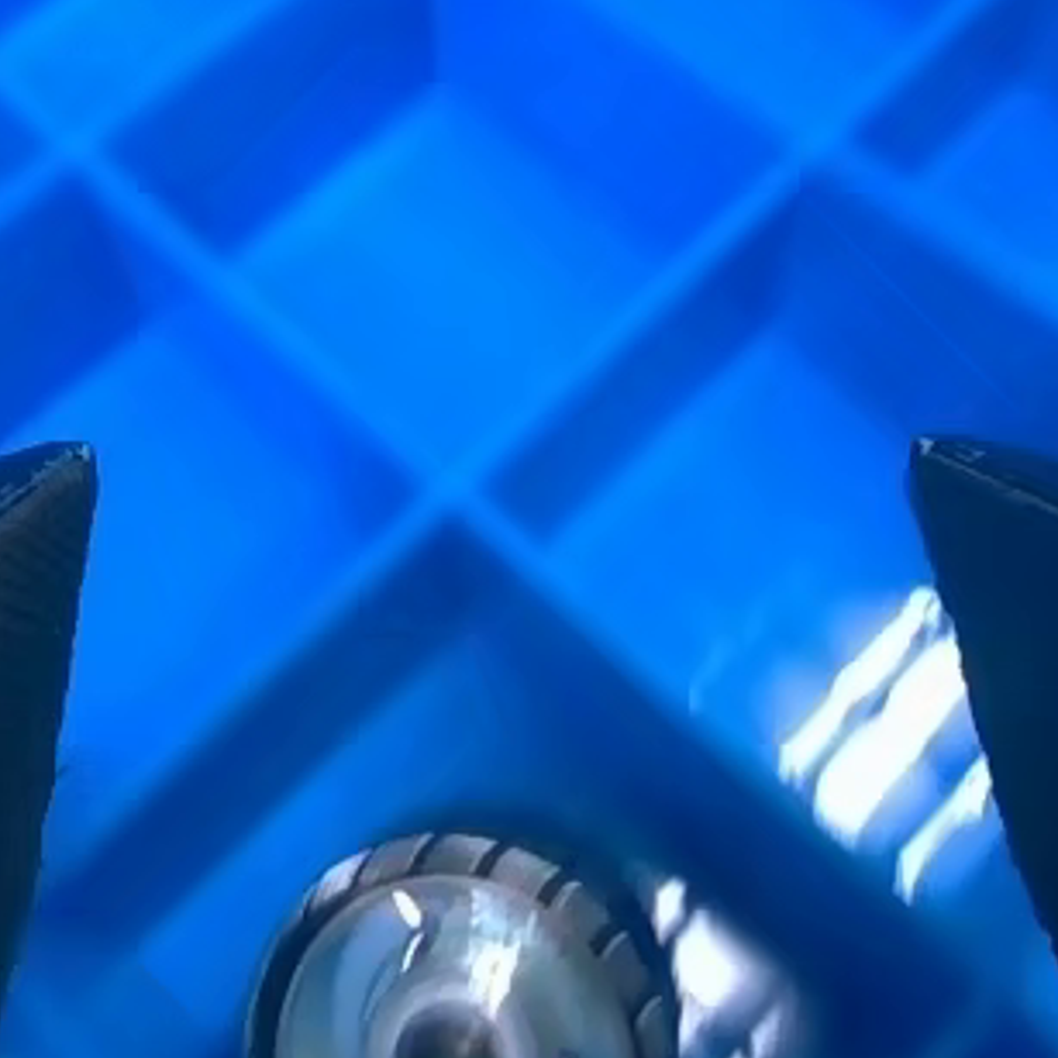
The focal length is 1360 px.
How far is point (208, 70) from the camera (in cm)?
15.3
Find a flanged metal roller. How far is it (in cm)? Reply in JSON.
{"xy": [463, 1049], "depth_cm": 11.0}
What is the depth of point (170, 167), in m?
0.157
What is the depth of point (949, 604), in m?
0.097
